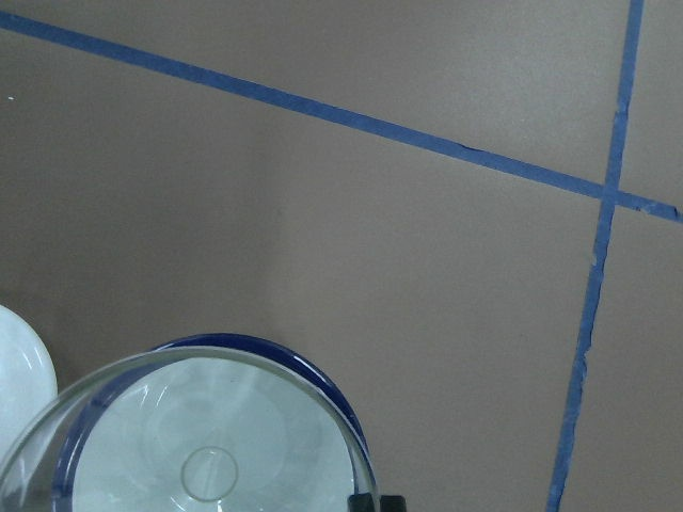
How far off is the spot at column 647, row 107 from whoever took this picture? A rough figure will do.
I'd estimate 13 inches.

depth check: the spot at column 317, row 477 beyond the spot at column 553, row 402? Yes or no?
No

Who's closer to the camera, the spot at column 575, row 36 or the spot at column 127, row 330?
The closer one is the spot at column 127, row 330.

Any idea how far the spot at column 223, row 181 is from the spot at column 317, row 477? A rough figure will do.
Roughly 7 inches in a straight line.

